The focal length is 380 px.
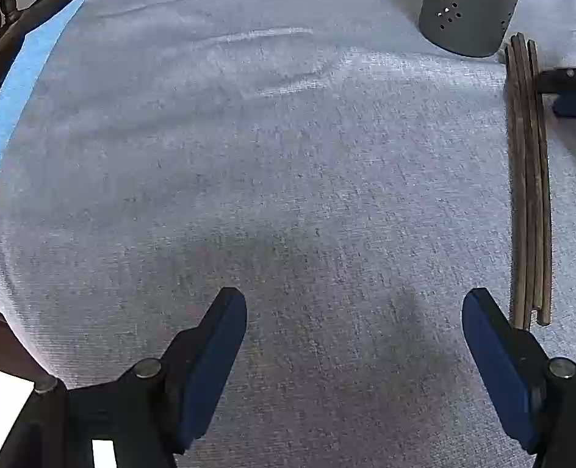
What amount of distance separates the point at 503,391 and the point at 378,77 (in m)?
0.211

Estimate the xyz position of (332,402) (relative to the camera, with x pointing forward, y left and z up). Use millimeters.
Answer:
(141, -16, -68)

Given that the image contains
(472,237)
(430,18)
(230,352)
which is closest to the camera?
(230,352)

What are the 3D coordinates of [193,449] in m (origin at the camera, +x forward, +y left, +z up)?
(0.134, 0.042, -0.089)

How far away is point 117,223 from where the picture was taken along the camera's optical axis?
18.3cm

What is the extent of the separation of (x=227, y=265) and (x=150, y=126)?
0.349 feet

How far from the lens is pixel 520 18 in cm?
27.8

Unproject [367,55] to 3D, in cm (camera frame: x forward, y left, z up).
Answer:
(23.9, -5.4, 12.6)

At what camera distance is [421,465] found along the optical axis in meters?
0.125

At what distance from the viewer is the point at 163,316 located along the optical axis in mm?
161

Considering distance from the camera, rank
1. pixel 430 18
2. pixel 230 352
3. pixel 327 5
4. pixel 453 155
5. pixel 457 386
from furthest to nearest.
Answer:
1. pixel 327 5
2. pixel 430 18
3. pixel 453 155
4. pixel 457 386
5. pixel 230 352

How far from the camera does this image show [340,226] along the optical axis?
17.8cm

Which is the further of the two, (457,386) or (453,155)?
(453,155)

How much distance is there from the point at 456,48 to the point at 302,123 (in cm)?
14.2

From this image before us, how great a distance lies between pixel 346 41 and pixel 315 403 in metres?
0.239

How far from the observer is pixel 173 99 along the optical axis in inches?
8.86

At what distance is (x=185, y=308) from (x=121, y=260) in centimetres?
4.3

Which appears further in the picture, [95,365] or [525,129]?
[525,129]

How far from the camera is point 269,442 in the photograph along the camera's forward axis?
135 millimetres

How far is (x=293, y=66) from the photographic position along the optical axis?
0.235 metres

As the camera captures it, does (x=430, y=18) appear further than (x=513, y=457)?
Yes

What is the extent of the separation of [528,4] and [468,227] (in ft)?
1.091

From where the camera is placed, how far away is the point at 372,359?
14.8 cm
